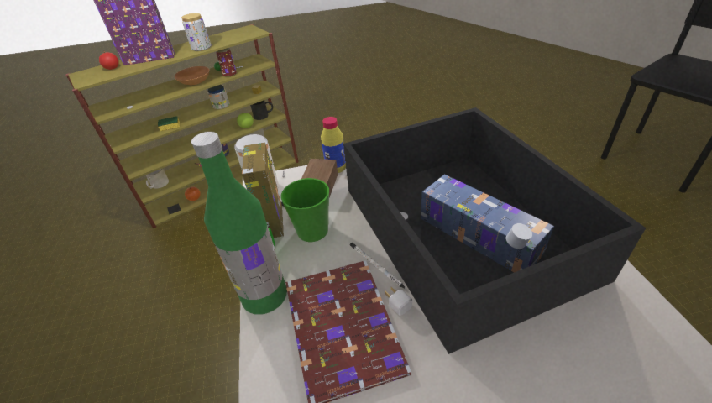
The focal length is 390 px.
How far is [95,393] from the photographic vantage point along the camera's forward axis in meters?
1.34

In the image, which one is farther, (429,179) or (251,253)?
(429,179)

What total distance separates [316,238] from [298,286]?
4.39 inches

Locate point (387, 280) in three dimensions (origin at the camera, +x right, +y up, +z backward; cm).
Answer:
(5.2, -13.2, -64.6)

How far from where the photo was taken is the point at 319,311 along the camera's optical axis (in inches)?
23.64

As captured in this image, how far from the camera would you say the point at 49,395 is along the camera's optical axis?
1.34m

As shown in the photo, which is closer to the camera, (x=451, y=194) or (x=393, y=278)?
(x=393, y=278)

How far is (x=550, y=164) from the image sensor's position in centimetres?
65.7

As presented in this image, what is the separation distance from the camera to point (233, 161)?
207.8cm

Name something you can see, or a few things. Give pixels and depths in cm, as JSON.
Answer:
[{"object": "book", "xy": [343, 333], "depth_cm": 56.8}, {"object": "bottle", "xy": [239, 232], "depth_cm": 49.8}, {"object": "pen", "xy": [378, 265], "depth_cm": 66.3}, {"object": "box", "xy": [263, 185], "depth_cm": 65.8}]

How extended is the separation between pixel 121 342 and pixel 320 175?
1210 mm

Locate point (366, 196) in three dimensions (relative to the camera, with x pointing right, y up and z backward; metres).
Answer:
(0.019, 0.008, -0.708)

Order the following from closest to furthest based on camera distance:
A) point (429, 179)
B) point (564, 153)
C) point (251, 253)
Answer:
point (251, 253)
point (429, 179)
point (564, 153)

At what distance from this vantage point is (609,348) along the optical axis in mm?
533

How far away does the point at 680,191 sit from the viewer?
6.153 ft

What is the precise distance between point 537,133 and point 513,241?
2023mm

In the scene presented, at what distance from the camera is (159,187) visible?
1945 mm

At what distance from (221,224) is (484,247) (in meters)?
0.42
